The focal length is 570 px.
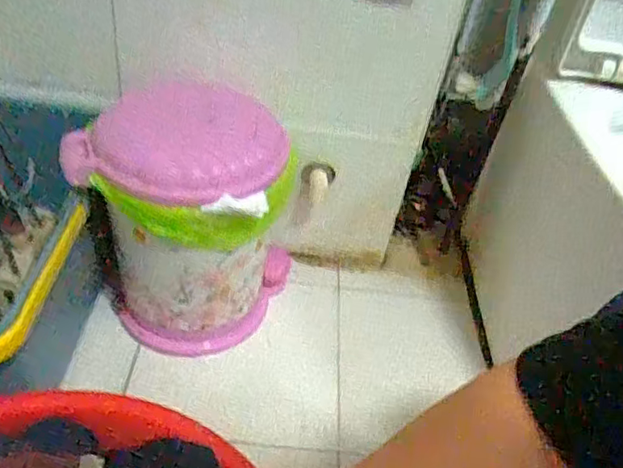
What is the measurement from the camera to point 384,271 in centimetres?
103.0

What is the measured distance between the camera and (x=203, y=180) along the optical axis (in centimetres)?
65.8

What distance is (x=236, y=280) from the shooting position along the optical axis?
779 millimetres

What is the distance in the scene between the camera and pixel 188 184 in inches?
25.59

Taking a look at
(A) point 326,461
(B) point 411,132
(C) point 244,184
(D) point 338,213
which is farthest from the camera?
(D) point 338,213

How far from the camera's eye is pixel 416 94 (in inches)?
32.38

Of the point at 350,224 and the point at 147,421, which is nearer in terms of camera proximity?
the point at 147,421

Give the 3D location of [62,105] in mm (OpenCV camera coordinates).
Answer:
(-380, -197, 872)

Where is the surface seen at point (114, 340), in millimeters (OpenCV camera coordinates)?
(-288, 157, 837)

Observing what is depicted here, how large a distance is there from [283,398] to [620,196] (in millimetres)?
580

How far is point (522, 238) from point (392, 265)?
230 mm

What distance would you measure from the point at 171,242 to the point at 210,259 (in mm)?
57

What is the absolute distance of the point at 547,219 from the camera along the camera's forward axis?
0.961 metres

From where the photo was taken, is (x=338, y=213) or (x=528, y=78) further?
(x=338, y=213)

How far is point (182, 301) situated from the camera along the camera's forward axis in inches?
30.51

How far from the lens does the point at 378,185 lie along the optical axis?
956 mm

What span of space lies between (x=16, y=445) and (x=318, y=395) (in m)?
0.428

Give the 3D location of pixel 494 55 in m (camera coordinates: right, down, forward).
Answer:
(0.253, -0.247, 0.789)

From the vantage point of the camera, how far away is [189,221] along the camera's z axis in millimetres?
662

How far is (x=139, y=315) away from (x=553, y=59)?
27.23 inches

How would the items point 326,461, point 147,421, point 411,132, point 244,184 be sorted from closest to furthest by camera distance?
point 147,421 → point 244,184 → point 326,461 → point 411,132

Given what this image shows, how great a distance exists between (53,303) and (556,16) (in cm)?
76.4

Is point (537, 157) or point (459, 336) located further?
point (459, 336)
